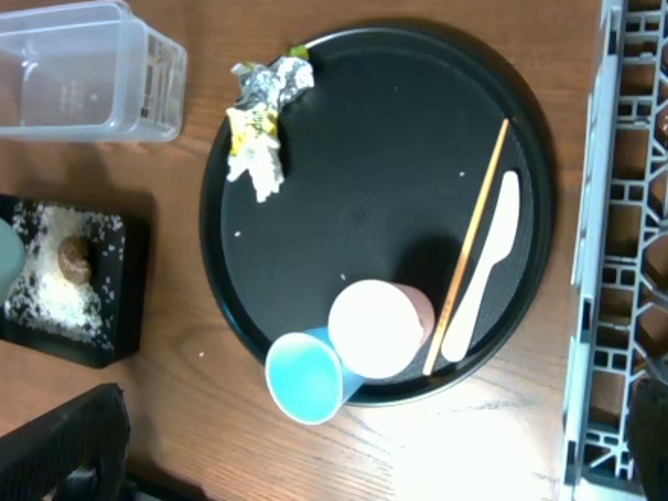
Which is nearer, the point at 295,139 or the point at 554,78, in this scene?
the point at 554,78

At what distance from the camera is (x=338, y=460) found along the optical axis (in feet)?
1.65

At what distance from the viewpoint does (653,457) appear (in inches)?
3.10

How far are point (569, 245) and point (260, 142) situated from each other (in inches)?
12.26

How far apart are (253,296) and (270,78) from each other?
227 millimetres

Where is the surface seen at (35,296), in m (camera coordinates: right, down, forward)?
(-0.370, 0.057, 0.648)

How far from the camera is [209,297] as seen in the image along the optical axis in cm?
57.2

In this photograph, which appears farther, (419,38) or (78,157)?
(78,157)

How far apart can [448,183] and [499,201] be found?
0.170ft

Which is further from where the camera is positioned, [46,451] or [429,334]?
[429,334]

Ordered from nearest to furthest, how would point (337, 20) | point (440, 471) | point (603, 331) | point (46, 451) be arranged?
1. point (46, 451)
2. point (603, 331)
3. point (440, 471)
4. point (337, 20)

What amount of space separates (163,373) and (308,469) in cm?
20.9

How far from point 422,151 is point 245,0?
0.27m

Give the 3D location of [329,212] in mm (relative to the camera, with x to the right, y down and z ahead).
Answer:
(-4, -38, 500)

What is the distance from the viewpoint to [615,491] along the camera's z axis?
363 mm

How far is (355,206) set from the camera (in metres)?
0.49

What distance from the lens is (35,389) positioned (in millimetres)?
700

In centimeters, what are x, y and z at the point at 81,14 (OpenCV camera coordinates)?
(-26.4, -24.8, 53.6)

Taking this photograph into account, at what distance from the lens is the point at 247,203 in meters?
0.54

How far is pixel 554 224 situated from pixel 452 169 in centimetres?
10.2

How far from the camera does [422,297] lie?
0.43m

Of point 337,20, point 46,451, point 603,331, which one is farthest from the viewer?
point 337,20

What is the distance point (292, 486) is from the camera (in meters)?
0.53
